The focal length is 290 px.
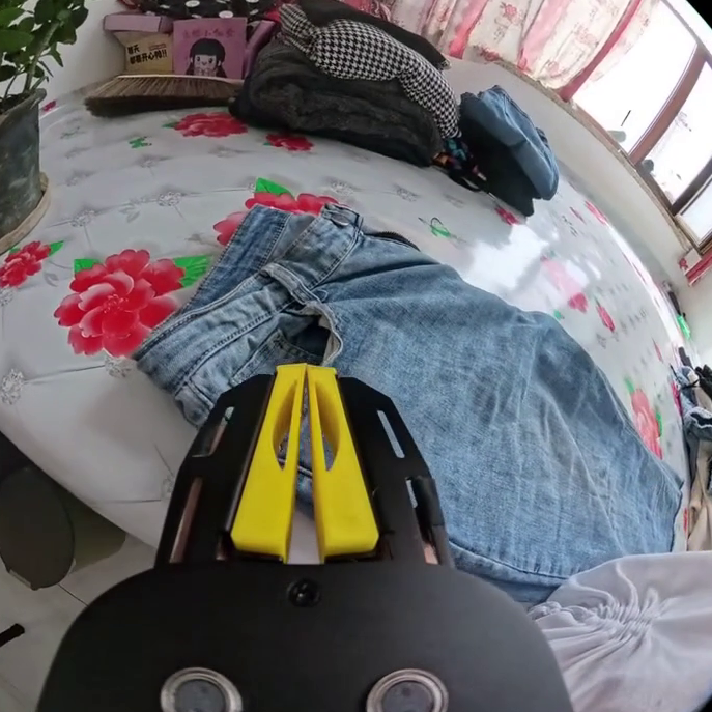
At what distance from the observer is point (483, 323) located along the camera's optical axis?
342 mm

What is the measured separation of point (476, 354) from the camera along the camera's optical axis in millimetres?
316

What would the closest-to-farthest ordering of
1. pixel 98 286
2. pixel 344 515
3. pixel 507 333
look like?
pixel 344 515, pixel 98 286, pixel 507 333

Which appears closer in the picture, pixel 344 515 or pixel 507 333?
pixel 344 515

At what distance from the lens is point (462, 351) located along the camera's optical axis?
315mm

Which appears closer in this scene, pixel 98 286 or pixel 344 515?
pixel 344 515

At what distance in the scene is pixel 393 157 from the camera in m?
0.562

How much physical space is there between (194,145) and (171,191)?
15.5cm

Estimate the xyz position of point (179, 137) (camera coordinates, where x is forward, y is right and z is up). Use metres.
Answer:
(0.388, -0.308, 0.416)

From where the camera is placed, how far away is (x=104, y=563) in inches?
25.12

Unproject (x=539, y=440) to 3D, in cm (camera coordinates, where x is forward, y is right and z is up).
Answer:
(30.4, 22.0, -9.6)

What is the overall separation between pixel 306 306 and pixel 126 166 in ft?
1.403

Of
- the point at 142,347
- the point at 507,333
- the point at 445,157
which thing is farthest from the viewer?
the point at 445,157

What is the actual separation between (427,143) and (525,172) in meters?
0.264

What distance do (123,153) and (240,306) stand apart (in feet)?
1.499

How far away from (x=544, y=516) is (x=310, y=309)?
331mm

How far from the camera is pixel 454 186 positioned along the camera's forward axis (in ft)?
1.970

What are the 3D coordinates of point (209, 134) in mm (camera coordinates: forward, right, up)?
(414, -257, 427)

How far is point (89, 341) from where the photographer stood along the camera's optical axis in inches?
7.78

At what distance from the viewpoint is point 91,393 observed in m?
0.181

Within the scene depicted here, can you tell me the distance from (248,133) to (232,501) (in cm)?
62.8

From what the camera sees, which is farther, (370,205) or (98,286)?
(370,205)

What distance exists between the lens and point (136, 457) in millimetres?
177
